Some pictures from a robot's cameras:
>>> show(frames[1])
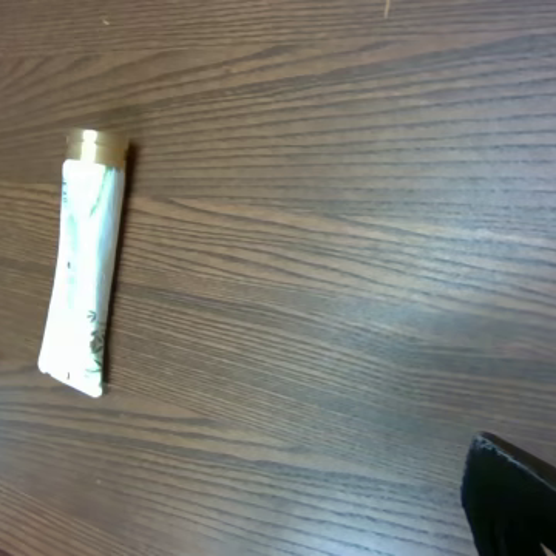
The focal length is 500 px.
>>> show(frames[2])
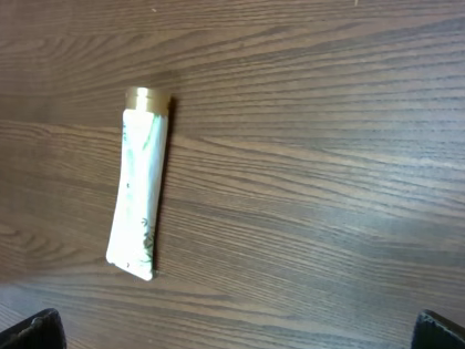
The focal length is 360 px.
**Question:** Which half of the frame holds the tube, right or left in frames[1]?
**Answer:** Left

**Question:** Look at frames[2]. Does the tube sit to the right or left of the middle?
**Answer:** Left

